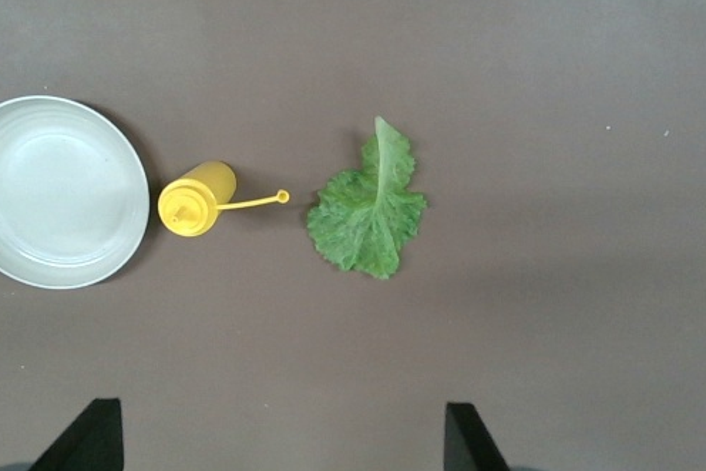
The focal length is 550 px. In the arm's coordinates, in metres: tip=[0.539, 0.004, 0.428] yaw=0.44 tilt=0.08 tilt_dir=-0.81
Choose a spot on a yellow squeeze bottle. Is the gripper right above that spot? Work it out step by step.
Yellow squeeze bottle: at (194, 201)
Spot straight below the gripper: (300, 193)
Error right in the image ≈ -0.080 m
Error up in the image ≈ 0.020 m
Image right, in the arm's axes = (cos(yaw), sin(yaw)) = (cos(0.44), sin(0.44)) = (0.905, 0.426)
Image up, in the arm's axes = (-sin(yaw), cos(yaw)) = (-0.426, 0.905)
Move = error right × image right + error up × image up = -0.080 × (0.905, 0.426) + 0.020 × (-0.426, 0.905) = (-0.081, -0.016) m
New position = tip + move = (0.539, 0.004) + (-0.081, -0.016) = (0.458, -0.012) m
Distance to move = √((-0.081)² + (-0.016)²) = 0.083 m
Lined up (within 0.02 m)? 0.083 ≥ 0.02, so no
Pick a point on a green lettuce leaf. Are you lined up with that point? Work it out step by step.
Green lettuce leaf: at (365, 218)
Spot straight below the gripper: (300, 193)
Error right in the image ≈ 0.067 m
Error up in the image ≈ -0.024 m
Image right, in the arm's axes = (cos(yaw), sin(yaw)) = (cos(0.44), sin(0.44)) = (0.905, 0.426)
Image up, in the arm's axes = (-sin(yaw), cos(yaw)) = (-0.426, 0.905)
Move = error right × image right + error up × image up = 0.067 × (0.905, 0.426) + (-0.024) × (-0.426, 0.905) = (0.071, 0.007) m
New position = tip + move = (0.539, 0.004) + (0.071, 0.007) = (0.610, 0.011) m
Distance to move = √(0.071² + 0.007²) = 0.071 m
Lined up (within 0.02 m)? 0.071 ≥ 0.02, so no
